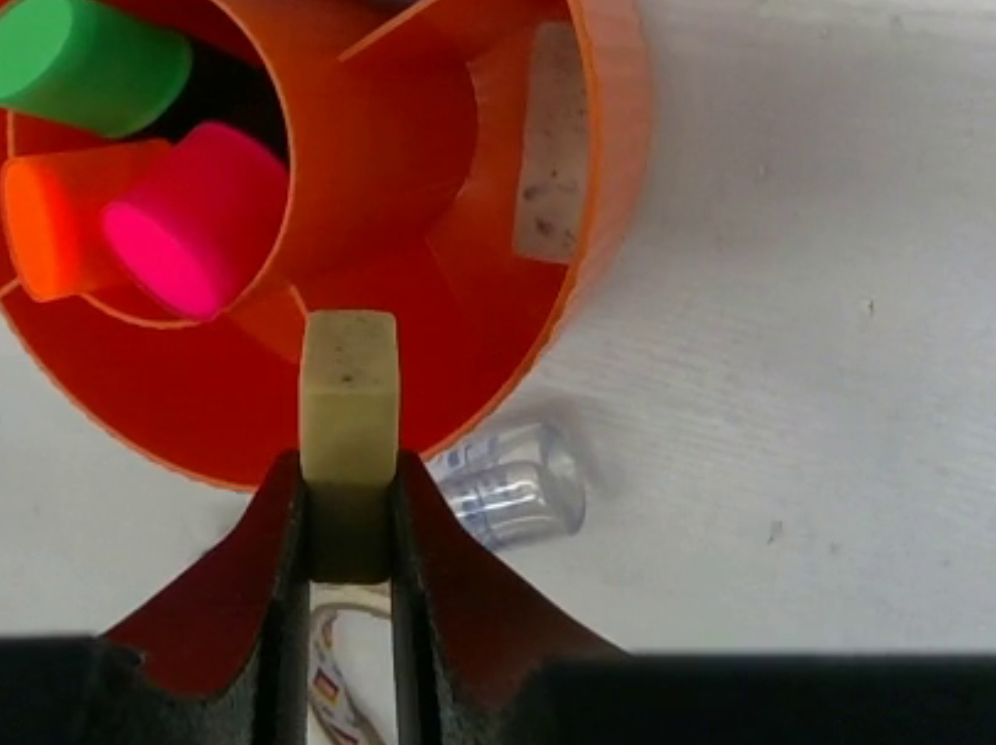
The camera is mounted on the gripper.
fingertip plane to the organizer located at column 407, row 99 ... 8 centimetres
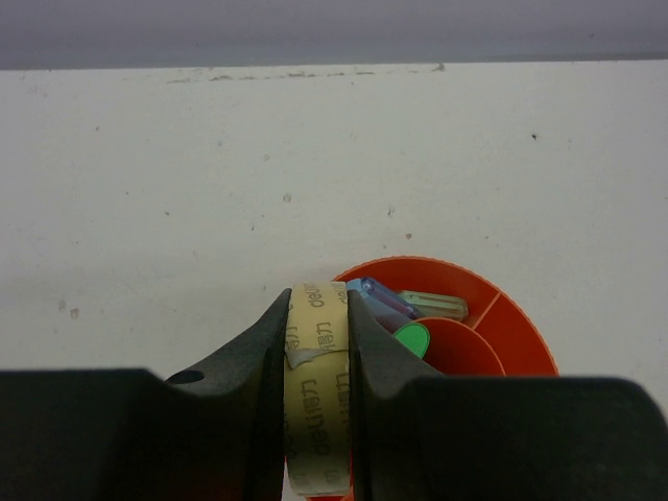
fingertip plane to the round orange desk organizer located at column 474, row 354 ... 1 centimetre
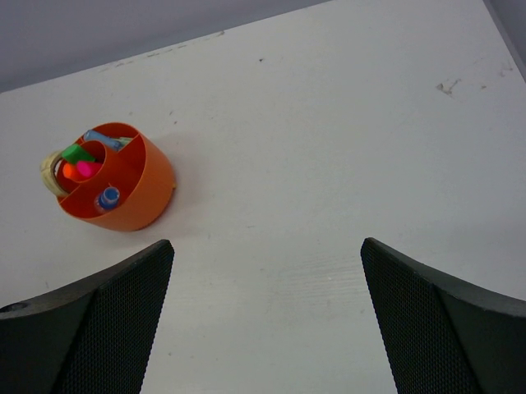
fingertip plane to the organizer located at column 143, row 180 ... 21 centimetres
